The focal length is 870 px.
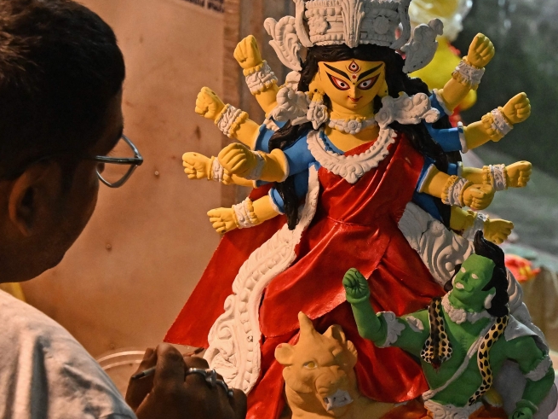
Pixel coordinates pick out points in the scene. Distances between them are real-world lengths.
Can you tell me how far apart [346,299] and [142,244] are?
1150 millimetres

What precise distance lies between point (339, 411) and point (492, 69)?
14.8 ft

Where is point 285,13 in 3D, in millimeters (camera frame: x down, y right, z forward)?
(-512, 18, 2275)

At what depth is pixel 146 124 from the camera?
8.40 ft

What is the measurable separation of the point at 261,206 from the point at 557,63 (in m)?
4.17

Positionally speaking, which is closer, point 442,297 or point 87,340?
point 442,297

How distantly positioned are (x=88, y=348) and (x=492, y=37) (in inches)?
154

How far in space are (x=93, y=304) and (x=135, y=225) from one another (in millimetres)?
303

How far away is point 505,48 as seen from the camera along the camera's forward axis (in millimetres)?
5591

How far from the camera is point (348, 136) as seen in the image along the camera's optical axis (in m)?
1.67

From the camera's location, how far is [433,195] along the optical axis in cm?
166

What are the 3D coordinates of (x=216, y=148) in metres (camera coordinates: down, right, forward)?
(-0.17, -0.17, 2.43)

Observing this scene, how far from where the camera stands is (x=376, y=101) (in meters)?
1.68

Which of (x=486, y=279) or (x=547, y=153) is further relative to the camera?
(x=547, y=153)

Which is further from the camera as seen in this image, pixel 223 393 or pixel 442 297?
pixel 442 297

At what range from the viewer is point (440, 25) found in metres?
1.68

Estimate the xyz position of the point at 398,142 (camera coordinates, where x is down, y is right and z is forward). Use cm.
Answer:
(-13, 23, 165)

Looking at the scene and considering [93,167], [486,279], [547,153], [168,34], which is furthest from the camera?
[547,153]

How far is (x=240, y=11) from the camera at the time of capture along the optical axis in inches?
90.0

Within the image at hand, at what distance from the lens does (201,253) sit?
2.50 m

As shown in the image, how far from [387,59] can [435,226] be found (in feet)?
1.08

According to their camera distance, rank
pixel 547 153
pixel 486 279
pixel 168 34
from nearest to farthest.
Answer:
pixel 486 279
pixel 168 34
pixel 547 153

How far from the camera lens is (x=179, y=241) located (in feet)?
8.30
